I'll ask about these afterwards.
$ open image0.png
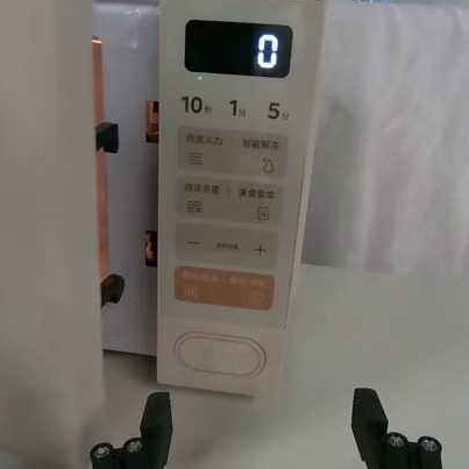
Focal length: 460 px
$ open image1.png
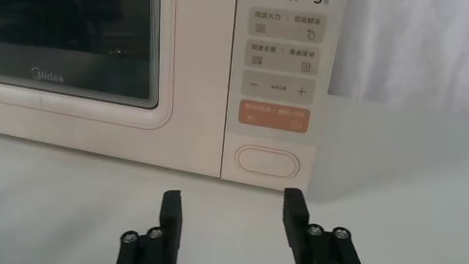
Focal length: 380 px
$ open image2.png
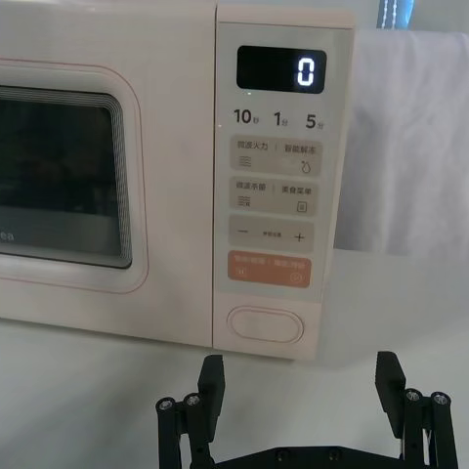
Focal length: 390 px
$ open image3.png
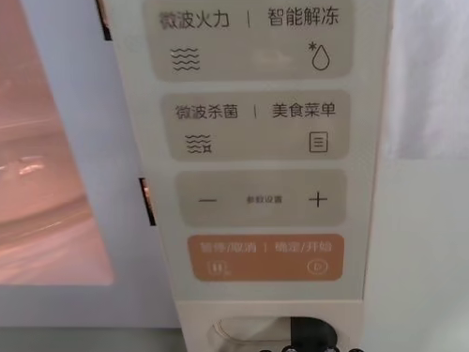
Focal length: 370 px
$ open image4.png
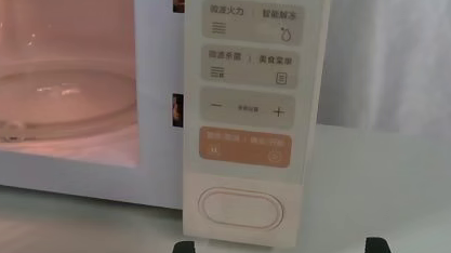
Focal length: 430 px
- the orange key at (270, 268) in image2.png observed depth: 270 mm
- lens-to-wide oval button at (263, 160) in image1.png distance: 336 mm
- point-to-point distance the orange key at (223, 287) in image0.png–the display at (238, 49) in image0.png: 129 mm
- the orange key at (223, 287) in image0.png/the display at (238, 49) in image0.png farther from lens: the orange key
